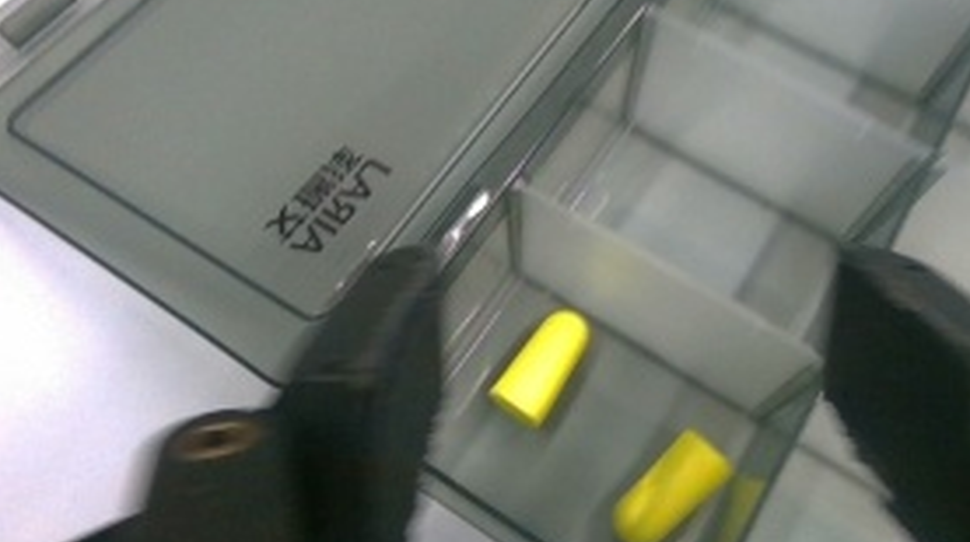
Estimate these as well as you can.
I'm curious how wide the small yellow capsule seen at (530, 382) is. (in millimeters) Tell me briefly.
11 millimeters
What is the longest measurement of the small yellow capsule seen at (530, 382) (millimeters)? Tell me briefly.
It's about 24 millimeters long.
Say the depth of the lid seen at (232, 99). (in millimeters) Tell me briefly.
About 190 millimeters.
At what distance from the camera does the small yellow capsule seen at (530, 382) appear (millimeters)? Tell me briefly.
The small yellow capsule seen at (530, 382) sits about 152 millimeters away.
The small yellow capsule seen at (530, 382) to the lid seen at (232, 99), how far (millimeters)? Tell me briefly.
Approximately 107 millimeters.
